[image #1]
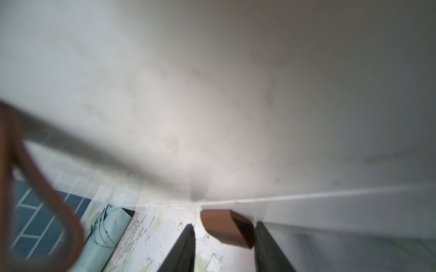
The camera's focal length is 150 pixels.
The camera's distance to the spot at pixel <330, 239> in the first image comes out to 93 mm.
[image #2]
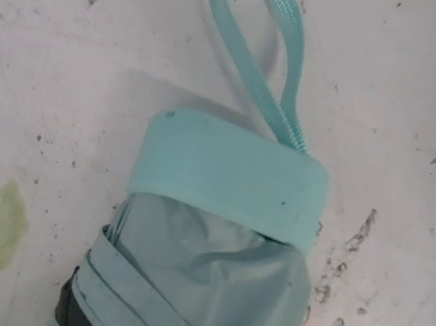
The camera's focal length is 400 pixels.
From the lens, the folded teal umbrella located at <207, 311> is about 96 mm away.
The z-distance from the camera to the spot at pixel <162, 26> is 145 mm.
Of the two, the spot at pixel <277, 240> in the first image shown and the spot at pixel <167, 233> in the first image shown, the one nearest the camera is the spot at pixel <277, 240> in the first image shown.
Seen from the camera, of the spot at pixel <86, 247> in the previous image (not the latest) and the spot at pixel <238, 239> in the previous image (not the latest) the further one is the spot at pixel <86, 247> in the previous image (not the latest).
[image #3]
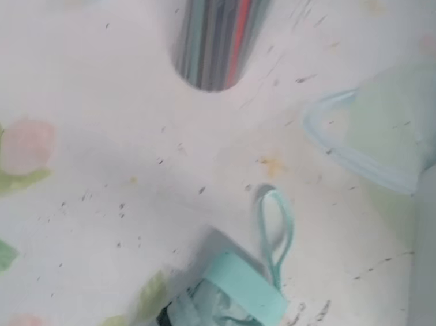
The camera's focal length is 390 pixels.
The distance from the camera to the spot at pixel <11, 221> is 260 mm.
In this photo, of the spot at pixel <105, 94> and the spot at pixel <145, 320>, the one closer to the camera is the spot at pixel <145, 320>.
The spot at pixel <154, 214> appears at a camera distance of 284 mm.
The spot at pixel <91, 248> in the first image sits 230 mm from the camera.
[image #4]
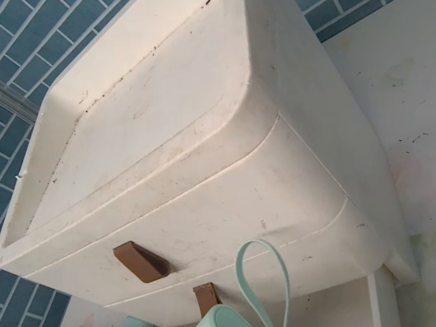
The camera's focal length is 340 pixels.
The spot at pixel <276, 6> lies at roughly 230 mm from the camera.
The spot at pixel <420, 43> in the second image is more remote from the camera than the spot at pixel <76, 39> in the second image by 37 mm.
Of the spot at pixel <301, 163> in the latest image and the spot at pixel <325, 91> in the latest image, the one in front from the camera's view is the spot at pixel <301, 163> in the latest image.
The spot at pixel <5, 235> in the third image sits 256 mm from the camera.
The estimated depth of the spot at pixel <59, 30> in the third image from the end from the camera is 134 mm.
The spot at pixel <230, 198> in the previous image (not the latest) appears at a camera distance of 301 mm.
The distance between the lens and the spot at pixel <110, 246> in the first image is 237 mm.
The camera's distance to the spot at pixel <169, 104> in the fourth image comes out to 233 mm.
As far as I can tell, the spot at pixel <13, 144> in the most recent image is 838 mm from the camera.
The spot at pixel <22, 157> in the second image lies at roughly 119 mm from the camera.
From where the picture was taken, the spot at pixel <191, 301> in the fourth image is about 305 mm away.
